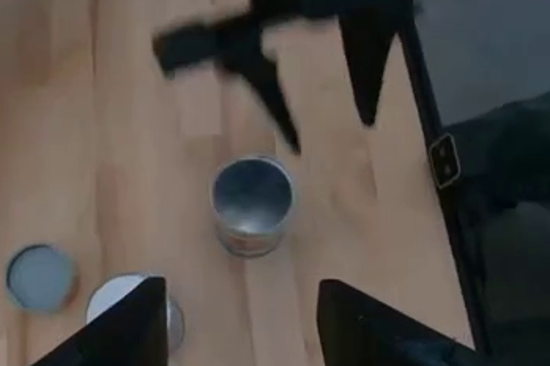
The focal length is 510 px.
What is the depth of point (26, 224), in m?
0.516
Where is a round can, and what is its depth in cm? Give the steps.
Pixel: (254, 188)
Opposite edges: (213, 206), (292, 206)
Apparent size = 292 - 213 = 79 px
True size ≈ 6.3 cm
Depth = focal length * true size / apparent size = 510 * 6.3 / 79 = 40.7 cm
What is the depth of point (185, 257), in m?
0.497
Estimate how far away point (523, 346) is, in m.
0.463
